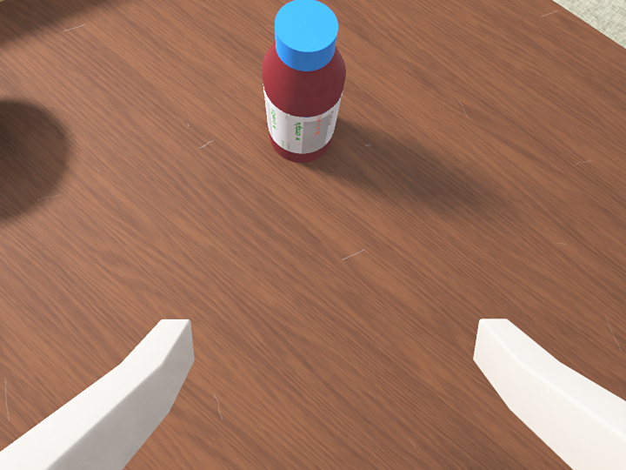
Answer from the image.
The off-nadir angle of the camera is 14 degrees.
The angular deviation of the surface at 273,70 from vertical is 28 degrees.
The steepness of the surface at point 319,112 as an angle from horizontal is 90 degrees.
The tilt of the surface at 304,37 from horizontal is 0 degrees.
